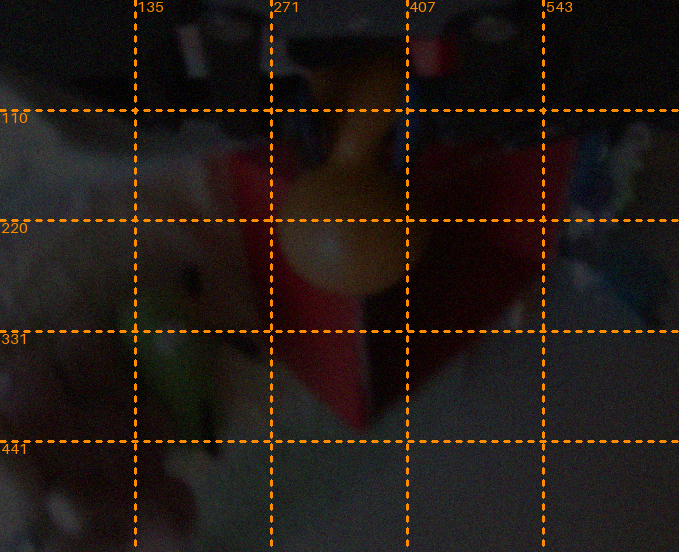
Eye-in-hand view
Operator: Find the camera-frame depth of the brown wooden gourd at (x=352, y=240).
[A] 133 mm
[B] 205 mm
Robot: [A]
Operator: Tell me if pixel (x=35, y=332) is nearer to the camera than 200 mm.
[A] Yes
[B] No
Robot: [B]
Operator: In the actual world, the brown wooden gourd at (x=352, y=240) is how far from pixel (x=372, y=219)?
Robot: 8 mm.
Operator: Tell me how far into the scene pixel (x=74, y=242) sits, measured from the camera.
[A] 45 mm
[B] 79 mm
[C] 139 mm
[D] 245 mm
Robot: [D]
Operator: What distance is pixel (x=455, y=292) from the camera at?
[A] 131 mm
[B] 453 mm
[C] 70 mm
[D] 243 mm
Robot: [B]
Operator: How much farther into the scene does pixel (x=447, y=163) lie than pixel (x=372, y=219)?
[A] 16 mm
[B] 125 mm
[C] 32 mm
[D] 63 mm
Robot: [B]
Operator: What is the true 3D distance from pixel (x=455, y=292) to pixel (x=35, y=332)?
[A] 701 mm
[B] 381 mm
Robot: [B]
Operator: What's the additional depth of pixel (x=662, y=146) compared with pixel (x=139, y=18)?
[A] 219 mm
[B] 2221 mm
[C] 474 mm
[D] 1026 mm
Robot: [D]
